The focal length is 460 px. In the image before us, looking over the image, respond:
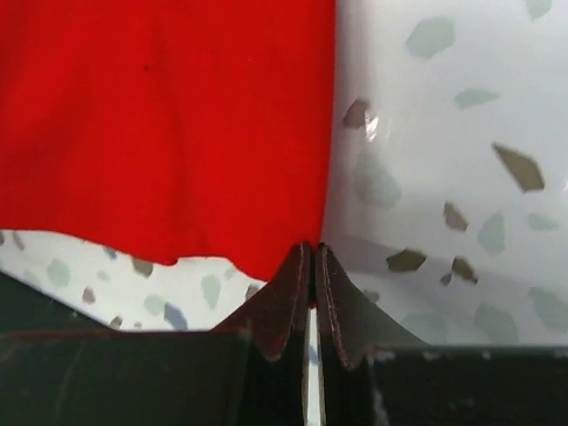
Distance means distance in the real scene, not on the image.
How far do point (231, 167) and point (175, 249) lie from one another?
1.97 inches

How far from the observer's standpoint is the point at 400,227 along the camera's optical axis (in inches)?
5.88

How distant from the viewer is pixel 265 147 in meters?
0.155

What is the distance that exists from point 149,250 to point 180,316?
0.125 feet

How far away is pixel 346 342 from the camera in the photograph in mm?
74

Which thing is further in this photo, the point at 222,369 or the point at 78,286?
the point at 78,286

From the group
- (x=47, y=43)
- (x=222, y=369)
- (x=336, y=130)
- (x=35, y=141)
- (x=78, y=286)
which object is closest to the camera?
(x=222, y=369)

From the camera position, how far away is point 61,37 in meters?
0.184

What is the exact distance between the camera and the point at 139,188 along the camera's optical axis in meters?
0.189

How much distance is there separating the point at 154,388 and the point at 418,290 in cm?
13.4

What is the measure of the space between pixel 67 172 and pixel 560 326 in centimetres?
20.5

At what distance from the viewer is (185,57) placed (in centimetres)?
16.0

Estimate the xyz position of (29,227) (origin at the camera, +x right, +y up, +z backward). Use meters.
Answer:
(-0.127, -0.007, -0.239)

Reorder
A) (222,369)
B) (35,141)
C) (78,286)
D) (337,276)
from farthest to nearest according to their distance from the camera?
(78,286) > (35,141) > (337,276) > (222,369)

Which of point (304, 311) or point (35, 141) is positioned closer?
point (304, 311)

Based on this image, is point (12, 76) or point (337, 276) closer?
point (337, 276)

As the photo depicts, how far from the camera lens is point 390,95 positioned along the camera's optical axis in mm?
137

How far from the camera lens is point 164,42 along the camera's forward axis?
0.163 m

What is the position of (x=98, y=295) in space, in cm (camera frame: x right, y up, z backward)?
(-9.4, -4.2, -24.3)

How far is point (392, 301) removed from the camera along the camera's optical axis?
0.526 ft

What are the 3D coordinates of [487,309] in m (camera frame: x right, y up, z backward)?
(0.066, -0.031, -0.144)

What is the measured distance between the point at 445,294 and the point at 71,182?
16.7 centimetres
